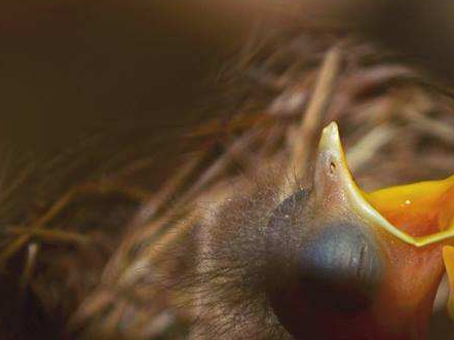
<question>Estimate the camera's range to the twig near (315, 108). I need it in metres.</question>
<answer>It's about 0.133 meters away.</answer>
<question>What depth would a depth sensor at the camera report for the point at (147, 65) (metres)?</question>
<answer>Depth: 0.123 meters.</answer>
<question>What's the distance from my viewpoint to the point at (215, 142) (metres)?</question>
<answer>That's 0.129 meters.</answer>
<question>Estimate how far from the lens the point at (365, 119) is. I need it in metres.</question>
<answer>Maybe 0.134 meters.</answer>
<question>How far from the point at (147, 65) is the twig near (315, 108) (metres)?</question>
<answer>That's roughly 0.016 meters.</answer>
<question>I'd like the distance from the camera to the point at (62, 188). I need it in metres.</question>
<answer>The camera is 0.124 meters from the point at (62, 188).</answer>
